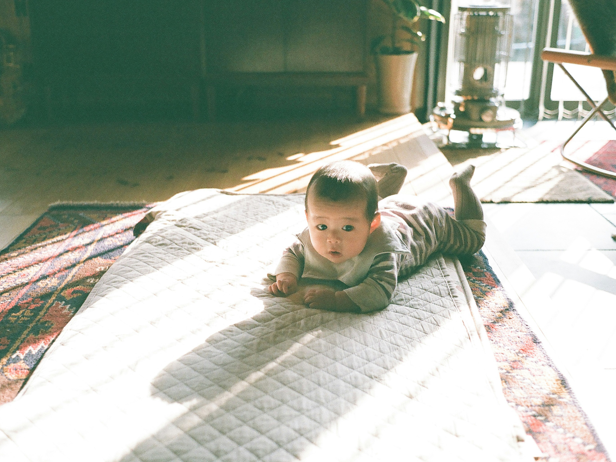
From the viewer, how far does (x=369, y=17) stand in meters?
3.93

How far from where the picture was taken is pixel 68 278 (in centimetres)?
175

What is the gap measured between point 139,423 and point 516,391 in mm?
767

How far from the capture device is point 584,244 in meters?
2.03

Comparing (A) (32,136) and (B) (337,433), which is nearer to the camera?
(B) (337,433)

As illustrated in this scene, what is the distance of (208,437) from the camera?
1.03 meters

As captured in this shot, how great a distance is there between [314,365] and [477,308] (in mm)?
540

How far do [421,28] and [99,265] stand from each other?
3194 mm

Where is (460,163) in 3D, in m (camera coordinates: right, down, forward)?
(0.84, -0.37, 3.15)

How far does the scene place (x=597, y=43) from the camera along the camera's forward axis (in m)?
2.43

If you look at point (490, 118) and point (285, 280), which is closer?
point (285, 280)

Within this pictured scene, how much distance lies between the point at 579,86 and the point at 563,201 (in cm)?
49

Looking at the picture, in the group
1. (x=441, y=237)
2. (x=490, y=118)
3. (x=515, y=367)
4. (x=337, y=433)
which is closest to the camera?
(x=337, y=433)

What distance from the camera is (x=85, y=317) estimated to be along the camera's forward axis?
55.2 inches

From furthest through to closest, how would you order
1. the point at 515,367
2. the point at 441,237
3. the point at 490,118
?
1. the point at 490,118
2. the point at 441,237
3. the point at 515,367

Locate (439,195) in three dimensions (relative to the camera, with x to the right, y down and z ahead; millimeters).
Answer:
(568, -155, 2467)

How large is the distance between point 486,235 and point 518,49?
257 cm

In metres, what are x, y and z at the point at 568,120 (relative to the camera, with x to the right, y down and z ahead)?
(1.88, -0.79, 4.11)

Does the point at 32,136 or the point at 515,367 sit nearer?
the point at 515,367

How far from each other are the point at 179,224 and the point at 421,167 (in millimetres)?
1489

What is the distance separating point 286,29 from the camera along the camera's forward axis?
3925 mm

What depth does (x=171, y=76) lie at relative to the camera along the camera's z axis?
155 inches

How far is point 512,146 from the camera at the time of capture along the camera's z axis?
3449 millimetres
